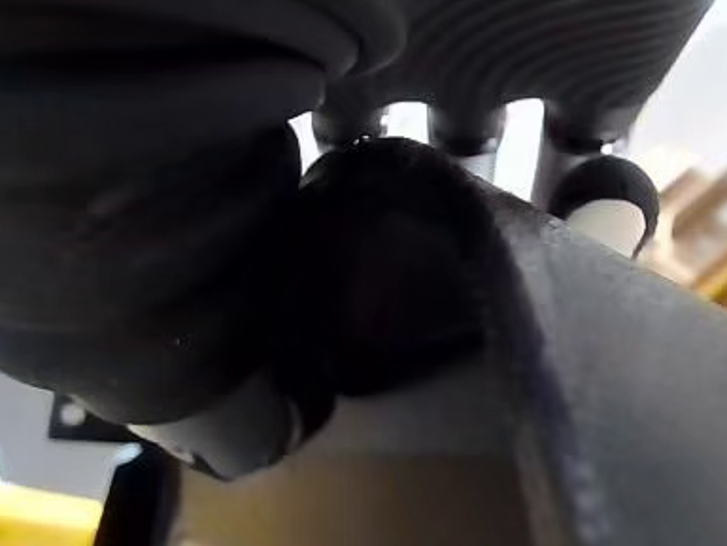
- Guess how far the point at (276, 448) is from the lens. In m, please. No need to be exact.
- Roughly 0.09 metres.
- Guess how far the point at (161, 395) is from the lens. In m, please. No need to be exact.
- Roughly 0.08 metres.
- Guess how far the point at (399, 159) is from the lens. In m, please. No need to be exact.
- Roughly 0.09 metres.
